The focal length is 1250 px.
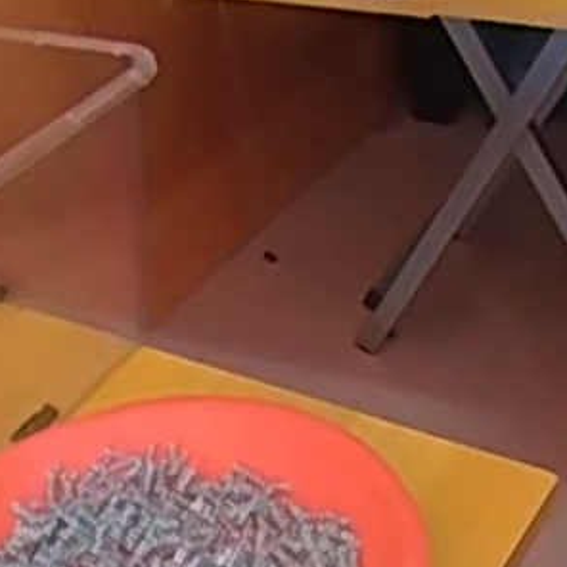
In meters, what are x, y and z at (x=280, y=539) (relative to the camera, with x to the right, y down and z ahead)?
(-0.001, 0.100, 0.486)

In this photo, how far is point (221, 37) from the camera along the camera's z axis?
138.4 cm

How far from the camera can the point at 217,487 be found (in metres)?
0.514

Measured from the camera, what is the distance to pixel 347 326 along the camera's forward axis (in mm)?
1686

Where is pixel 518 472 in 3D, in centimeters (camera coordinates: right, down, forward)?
(9.8, 7.9, 51.4)

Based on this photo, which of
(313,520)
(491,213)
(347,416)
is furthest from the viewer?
(491,213)

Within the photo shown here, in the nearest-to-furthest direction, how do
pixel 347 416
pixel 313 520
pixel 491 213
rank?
pixel 313 520 < pixel 347 416 < pixel 491 213

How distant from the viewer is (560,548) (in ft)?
3.815

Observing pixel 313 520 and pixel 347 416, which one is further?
pixel 347 416

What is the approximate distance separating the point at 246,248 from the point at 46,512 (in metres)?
1.160

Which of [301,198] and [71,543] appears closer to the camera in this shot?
[71,543]

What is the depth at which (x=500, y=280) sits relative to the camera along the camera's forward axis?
1.551m

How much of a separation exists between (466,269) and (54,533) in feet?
3.799

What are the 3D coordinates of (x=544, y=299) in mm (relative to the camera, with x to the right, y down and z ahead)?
(314, 20, 1481)

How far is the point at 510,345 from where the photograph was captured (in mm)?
1551

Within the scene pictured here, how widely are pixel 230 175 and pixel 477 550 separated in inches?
43.26

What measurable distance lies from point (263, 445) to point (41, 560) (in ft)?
0.324

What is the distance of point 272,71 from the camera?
56.16 inches

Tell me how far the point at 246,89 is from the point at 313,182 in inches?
7.15

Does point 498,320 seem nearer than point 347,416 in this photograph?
No

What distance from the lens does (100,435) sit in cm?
52.9

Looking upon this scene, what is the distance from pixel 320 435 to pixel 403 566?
0.259 ft

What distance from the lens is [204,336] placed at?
67.33 inches
